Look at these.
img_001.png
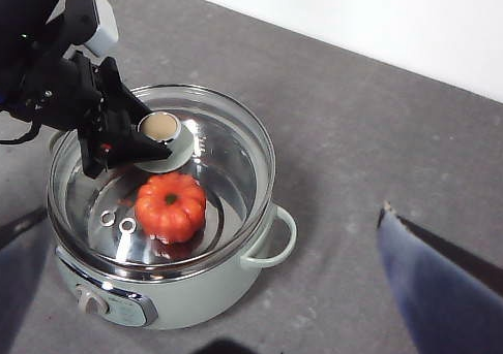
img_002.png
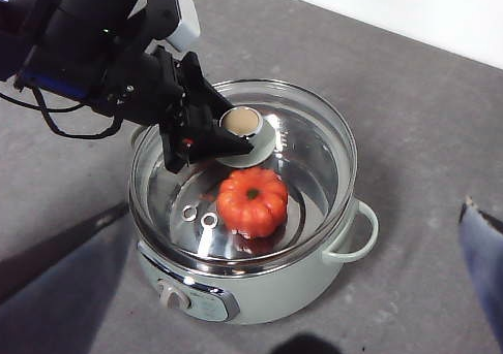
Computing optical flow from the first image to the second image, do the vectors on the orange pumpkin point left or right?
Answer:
right
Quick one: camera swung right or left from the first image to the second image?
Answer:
left
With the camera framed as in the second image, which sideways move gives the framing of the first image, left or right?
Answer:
right
